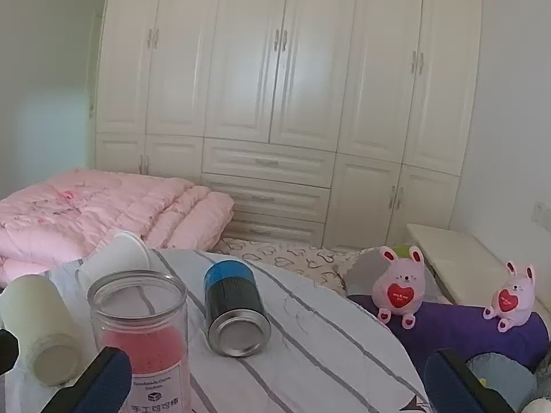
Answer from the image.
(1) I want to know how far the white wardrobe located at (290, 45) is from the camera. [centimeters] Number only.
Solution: 176.1
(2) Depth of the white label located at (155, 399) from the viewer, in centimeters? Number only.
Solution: 21.5
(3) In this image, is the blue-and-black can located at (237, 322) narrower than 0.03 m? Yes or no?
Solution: No.
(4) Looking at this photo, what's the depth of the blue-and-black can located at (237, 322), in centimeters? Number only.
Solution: 33.9
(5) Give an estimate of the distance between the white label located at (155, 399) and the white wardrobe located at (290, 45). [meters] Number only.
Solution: 2.017
